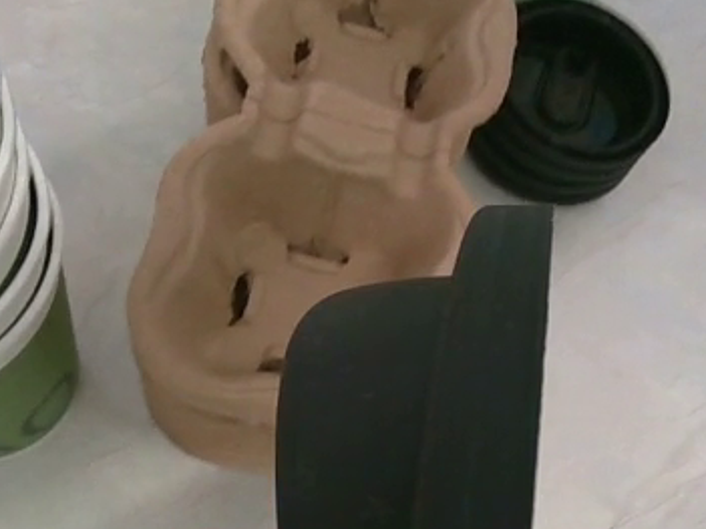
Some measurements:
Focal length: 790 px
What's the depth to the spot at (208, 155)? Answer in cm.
25.6 centimetres
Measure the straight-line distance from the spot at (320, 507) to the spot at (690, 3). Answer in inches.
19.9 inches
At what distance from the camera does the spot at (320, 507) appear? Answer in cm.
7.2 centimetres
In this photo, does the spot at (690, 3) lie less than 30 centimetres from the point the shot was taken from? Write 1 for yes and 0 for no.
0
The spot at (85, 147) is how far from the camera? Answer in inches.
14.9 inches
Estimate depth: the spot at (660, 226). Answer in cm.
40.2 centimetres
